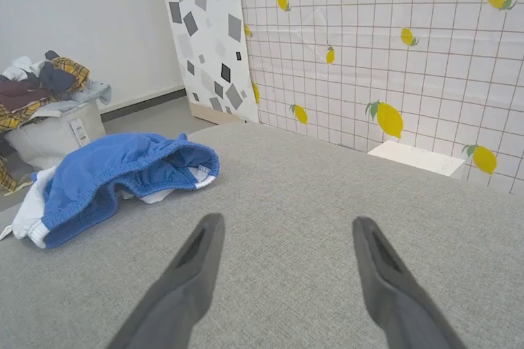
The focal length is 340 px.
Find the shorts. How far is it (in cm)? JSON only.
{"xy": [114, 179], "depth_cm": 32.6}
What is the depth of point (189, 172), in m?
0.386
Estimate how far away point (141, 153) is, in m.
0.354
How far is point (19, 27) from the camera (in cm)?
145.7
